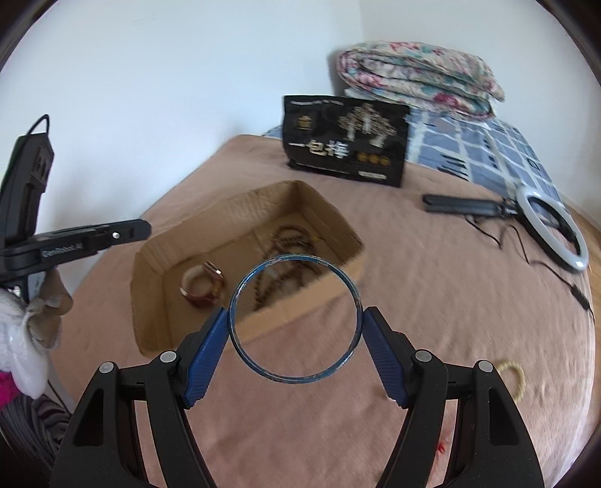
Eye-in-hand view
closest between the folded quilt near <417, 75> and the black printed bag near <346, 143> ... The black printed bag.
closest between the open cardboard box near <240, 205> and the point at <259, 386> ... The point at <259, 386>.
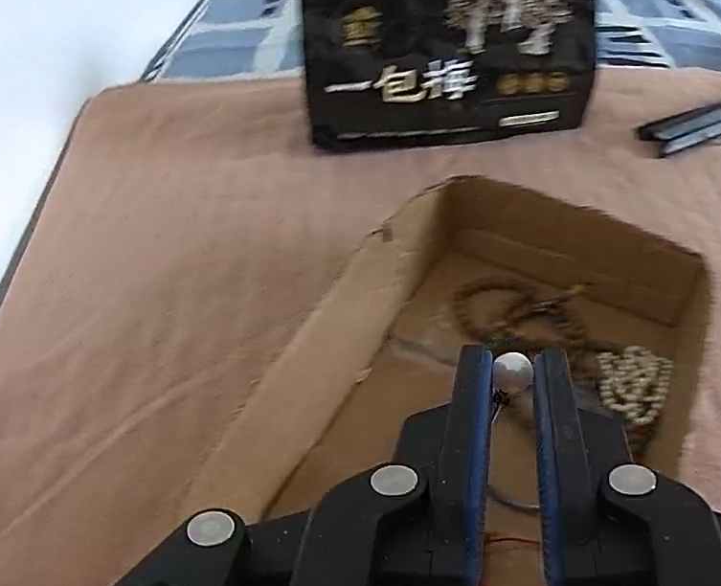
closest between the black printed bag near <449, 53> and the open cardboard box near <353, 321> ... The open cardboard box.
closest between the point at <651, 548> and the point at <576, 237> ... The point at <651, 548>.
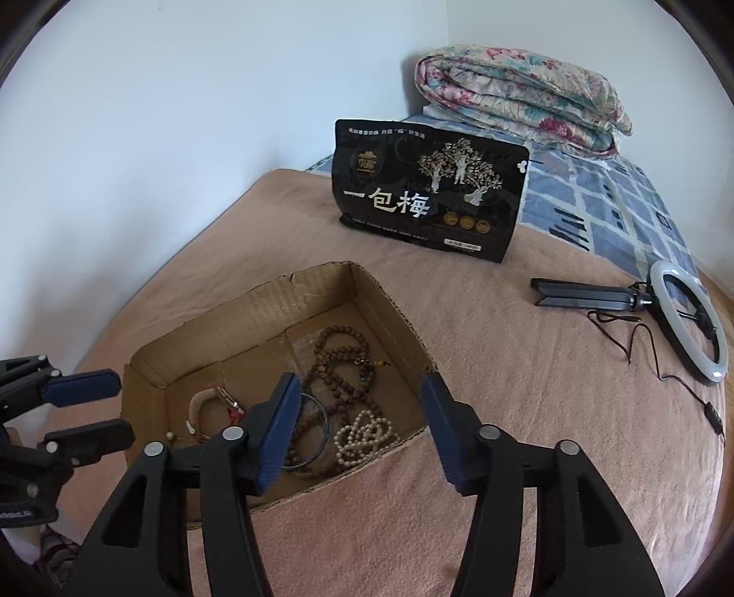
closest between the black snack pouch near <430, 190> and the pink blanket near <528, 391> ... The pink blanket.
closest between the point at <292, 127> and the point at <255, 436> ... The point at <255, 436>.
